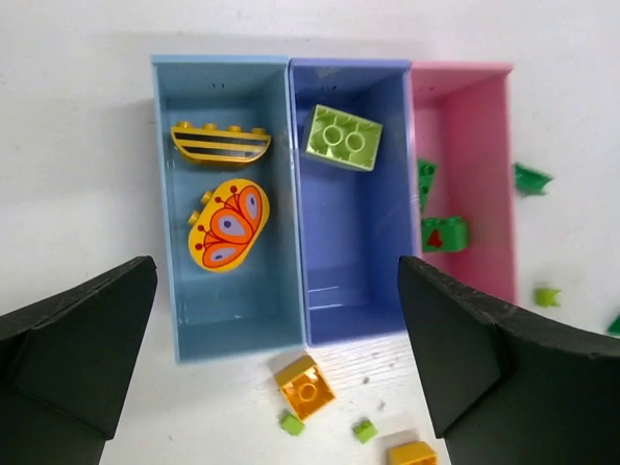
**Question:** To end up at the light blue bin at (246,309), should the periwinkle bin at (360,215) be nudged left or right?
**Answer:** Left

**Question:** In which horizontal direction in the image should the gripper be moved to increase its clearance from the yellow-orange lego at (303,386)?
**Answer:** Left

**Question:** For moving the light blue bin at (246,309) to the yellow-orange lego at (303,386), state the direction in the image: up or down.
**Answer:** Down

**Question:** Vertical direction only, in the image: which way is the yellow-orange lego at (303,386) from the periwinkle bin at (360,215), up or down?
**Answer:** Down

